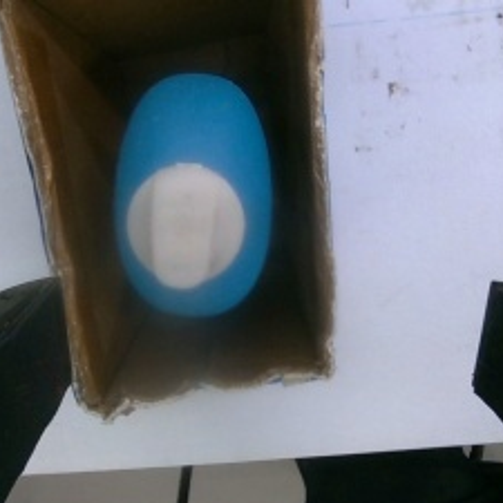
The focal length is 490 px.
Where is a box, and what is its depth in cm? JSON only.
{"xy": [90, 50], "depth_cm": 23.5}
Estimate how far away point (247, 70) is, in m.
0.30
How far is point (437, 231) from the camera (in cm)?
32.6
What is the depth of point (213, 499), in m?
1.12
